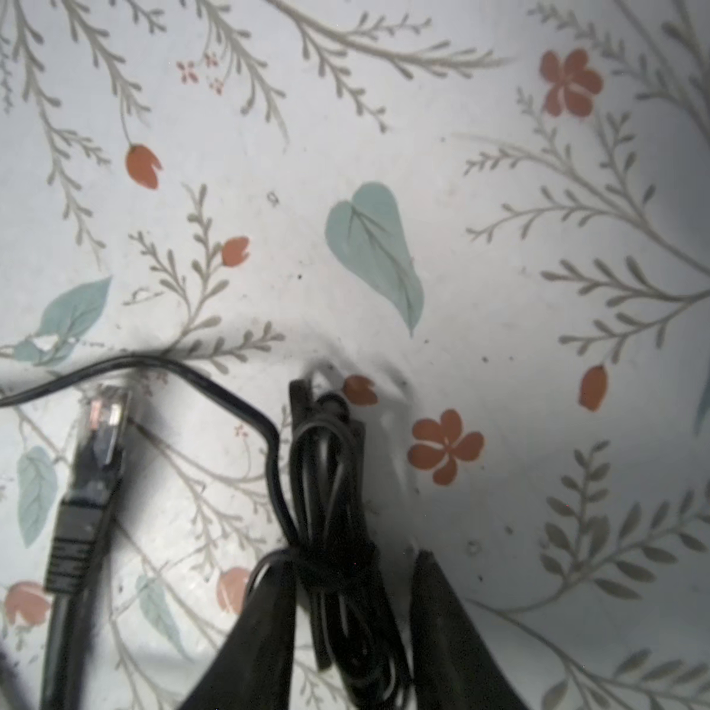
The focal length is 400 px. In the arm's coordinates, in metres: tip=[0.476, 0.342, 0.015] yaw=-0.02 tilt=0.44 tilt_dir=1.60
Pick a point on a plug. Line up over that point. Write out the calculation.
Plug: at (95, 468)
Spot straight below the gripper: (350, 573)
Error right in the picture ≈ -0.060 m
Error up in the picture ≈ 0.023 m
Picture right, in the arm's axes = (cos(yaw), sin(yaw)) = (cos(-0.02), sin(-0.02)) = (1.000, -0.020)
Picture up, in the arm's axes = (-sin(yaw), cos(yaw)) = (0.020, 1.000)
Move = error right × picture right + error up × picture up = -0.060 × (1.000, -0.020) + 0.023 × (0.020, 1.000) = (-0.060, 0.024) m
Target = tip + move = (0.476, 0.342) + (-0.060, 0.024) = (0.416, 0.366) m
Distance to move = √((-0.060)² + 0.024²) = 0.065 m
Lined up to begin with (within 0.02 m)? 0.065 ≥ 0.02, so no
